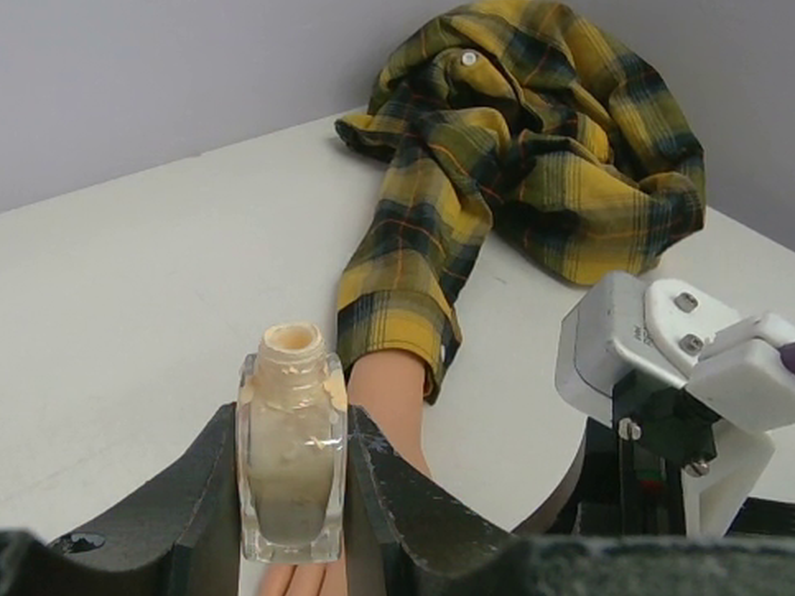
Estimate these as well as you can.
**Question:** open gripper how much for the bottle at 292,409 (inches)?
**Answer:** 0.7 inches

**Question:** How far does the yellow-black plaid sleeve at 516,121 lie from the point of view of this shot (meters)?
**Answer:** 0.576 meters

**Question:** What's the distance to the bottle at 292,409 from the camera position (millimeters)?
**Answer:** 114 millimeters

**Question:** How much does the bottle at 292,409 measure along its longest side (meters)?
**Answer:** 0.046 meters

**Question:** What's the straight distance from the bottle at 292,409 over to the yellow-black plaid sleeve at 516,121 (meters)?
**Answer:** 0.544 meters

